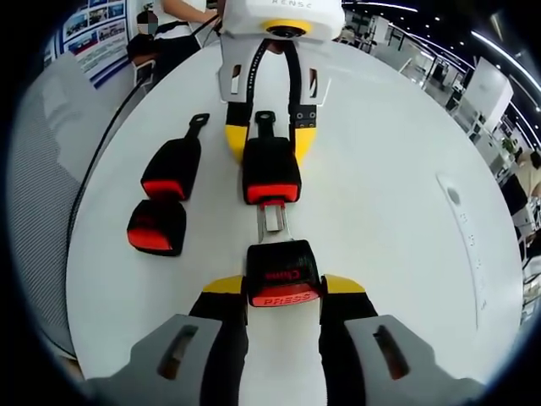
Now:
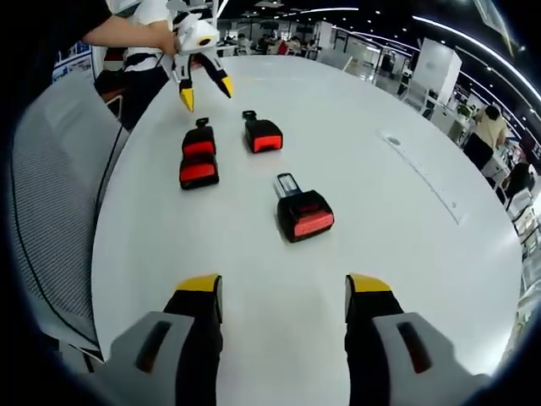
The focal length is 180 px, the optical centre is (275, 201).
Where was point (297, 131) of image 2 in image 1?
[334, 163]
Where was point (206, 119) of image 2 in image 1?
[206, 117]
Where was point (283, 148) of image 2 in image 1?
[301, 199]
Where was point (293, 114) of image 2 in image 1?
[334, 127]
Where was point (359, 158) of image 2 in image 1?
[410, 233]
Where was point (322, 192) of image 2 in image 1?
hidden
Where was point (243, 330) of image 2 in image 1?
out of view
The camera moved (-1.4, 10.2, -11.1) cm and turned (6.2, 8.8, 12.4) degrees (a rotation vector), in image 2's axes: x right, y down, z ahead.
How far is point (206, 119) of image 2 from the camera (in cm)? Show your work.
In image 1: (206, 117)
Lens distortion: too large to triangulate
Estimated depth: about 33.1 cm
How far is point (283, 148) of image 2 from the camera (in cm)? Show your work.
In image 1: (301, 199)
Lens distortion: small
Corrected for the turn = (301, 199) rotated by (-6.2, -8.8, -12.4) degrees = (274, 216)
Disparity in y = 216 - 148 = 68 px
Pixels from centre = 216 - 201 = 15 px
Depth = (focal length * move down - pixels from centre * move ahead) / disparity = (180 * 10.2 - 15 * (-11.1)) / 68 = (1836 - (-166.5)) / 68 = 2002.5 / 68 = 29.4 cm
